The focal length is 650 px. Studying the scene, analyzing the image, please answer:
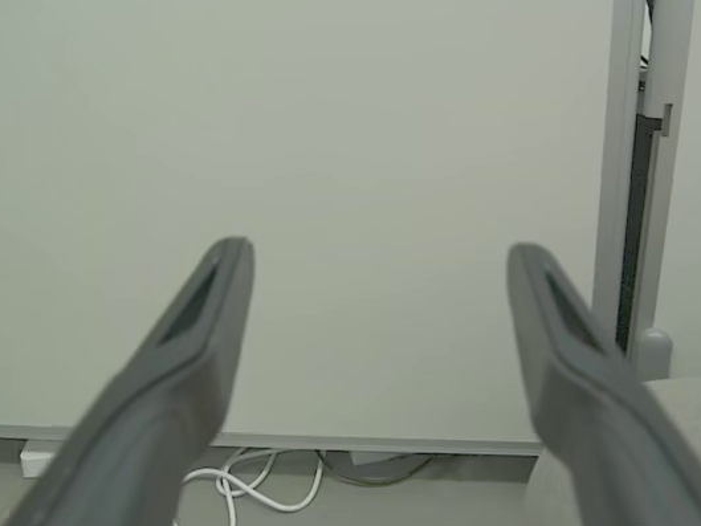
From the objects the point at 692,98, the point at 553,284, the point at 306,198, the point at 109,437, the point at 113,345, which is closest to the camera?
the point at 109,437

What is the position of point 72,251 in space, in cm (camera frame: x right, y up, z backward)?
(-33.9, 1.5, -80.3)

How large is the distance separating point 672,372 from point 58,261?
2.463 feet

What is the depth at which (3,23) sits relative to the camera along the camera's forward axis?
2.317 ft

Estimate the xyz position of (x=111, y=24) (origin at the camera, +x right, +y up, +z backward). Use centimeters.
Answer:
(-25.6, 25.5, -68.9)

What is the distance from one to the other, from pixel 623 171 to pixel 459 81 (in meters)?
0.201

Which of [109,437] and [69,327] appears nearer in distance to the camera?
[109,437]

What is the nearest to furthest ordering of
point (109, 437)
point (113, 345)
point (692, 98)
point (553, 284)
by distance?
point (109, 437), point (553, 284), point (692, 98), point (113, 345)

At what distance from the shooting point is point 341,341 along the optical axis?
79.8 cm

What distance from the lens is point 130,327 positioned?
83.1 centimetres

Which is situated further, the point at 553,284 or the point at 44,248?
the point at 44,248

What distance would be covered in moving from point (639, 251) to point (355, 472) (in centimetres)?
47.4

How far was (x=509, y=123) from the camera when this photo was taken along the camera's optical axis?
0.669m

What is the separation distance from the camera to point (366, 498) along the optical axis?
2.811 ft

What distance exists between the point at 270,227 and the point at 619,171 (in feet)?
1.281

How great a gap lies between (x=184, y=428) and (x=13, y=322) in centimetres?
88.0

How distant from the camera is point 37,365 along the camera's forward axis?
0.877 meters

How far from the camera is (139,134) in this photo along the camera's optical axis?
0.733 m

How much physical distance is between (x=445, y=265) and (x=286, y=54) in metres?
0.291

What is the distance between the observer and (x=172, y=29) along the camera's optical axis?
0.683 metres

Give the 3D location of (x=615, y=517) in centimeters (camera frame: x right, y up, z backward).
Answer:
(2.7, -2.6, -6.6)

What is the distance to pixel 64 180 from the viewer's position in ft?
2.524

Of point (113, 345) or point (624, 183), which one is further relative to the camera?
point (113, 345)
